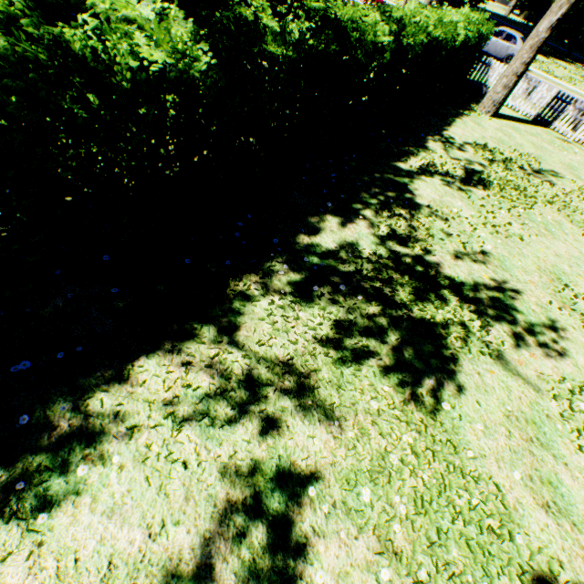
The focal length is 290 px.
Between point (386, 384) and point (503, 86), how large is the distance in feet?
46.1

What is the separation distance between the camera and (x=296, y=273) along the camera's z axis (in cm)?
455

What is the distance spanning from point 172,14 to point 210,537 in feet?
17.3

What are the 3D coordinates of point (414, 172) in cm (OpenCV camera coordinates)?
(320, -313, 762)

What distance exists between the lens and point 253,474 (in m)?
2.87

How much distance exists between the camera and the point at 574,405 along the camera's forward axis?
14.3ft

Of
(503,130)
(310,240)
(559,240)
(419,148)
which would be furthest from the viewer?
(503,130)

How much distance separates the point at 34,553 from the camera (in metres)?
2.23

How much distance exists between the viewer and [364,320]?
429 cm

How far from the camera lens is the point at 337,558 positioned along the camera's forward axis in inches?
104

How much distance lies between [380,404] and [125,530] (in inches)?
110

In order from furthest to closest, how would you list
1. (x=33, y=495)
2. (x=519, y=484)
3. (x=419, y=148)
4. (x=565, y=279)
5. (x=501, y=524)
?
(x=419, y=148) → (x=565, y=279) → (x=519, y=484) → (x=501, y=524) → (x=33, y=495)

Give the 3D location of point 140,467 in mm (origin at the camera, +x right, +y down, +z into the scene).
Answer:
(-1399, 1618, 2689)

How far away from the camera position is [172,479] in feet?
8.84

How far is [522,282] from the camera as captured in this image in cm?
588

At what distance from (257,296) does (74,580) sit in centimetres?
309

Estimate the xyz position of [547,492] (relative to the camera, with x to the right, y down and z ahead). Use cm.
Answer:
(305, 238, 348)

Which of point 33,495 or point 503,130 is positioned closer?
point 33,495

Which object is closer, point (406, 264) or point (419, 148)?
point (406, 264)

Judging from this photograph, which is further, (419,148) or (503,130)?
(503,130)

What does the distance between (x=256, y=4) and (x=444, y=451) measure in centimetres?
640

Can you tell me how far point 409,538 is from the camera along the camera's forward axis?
9.36 ft

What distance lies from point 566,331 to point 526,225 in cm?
330
